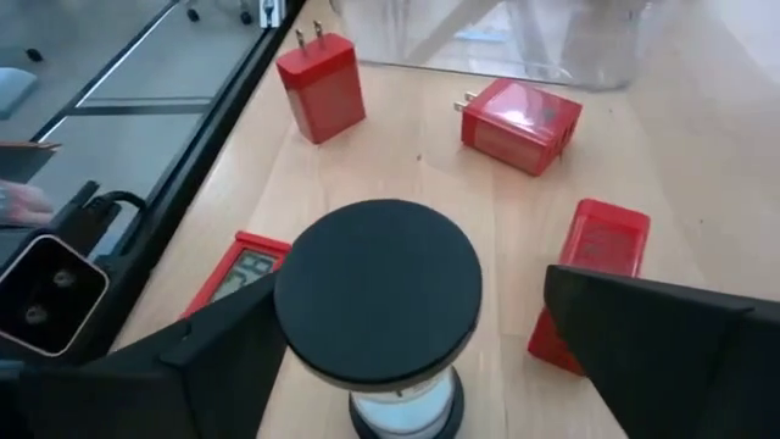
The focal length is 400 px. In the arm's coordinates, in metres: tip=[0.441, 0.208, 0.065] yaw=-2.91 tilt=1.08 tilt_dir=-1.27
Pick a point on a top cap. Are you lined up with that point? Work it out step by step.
Top cap: at (379, 290)
Spot straight below the gripper: (426, 286)
Error right in the image ≈ -0.010 m
Error up in the image ≈ -0.015 m
Image right, in the arm's axes = (cos(yaw), sin(yaw)) = (cos(-2.91), sin(-2.91)) = (-0.973, -0.230)
Image up, in the arm's axes = (-sin(yaw), cos(yaw)) = (0.230, -0.973)
Move = error right * image right + error up * image up = -0.010 * (-0.973, -0.230) + (-0.015) * (0.230, -0.973) = (0.006, 0.017) m
Target = tip + move = (0.441, 0.208) + (0.006, 0.017) = (0.447, 0.225) m
Length of the move = sqrt(0.006^2 + 0.017^2) = 0.018 m
Lined up (within 0.02 m)? 0.018 < 0.02, so yes
